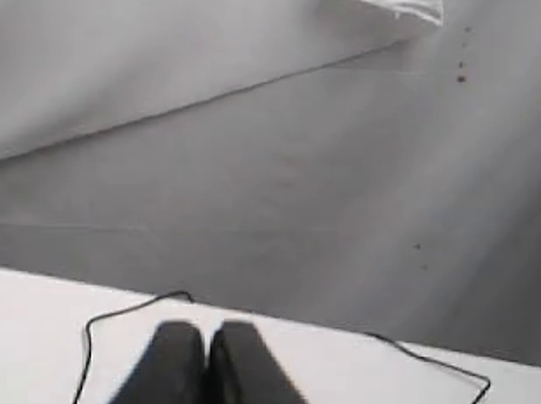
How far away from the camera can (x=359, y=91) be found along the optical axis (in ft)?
4.013

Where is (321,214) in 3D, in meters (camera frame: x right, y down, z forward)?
(0.074, 0.018, 1.284)

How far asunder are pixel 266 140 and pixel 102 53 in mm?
269

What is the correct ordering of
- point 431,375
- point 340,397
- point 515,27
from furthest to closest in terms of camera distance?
point 515,27
point 431,375
point 340,397

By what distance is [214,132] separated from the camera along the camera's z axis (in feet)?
4.112

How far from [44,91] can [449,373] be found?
2.584 ft

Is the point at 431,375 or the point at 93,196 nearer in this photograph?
the point at 431,375

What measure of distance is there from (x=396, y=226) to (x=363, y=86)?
0.699ft

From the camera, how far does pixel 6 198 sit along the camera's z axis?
1.301 meters

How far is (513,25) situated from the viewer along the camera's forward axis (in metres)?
1.181

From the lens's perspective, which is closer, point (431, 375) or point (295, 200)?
point (431, 375)

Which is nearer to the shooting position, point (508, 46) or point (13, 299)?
point (13, 299)

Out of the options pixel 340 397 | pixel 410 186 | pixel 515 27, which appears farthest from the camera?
pixel 410 186

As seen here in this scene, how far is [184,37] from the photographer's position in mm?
1211

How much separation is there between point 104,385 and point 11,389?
0.206 feet

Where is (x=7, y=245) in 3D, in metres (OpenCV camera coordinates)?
(-0.412, 0.069, 1.328)

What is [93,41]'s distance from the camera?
121.7 centimetres

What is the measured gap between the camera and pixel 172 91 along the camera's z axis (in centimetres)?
123.6

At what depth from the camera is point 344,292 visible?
1.320m

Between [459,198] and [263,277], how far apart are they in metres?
0.310

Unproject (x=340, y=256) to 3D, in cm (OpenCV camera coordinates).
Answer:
(10.4, 8.1, 130.3)

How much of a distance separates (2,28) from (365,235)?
0.607 m

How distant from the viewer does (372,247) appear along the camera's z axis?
1.293 meters
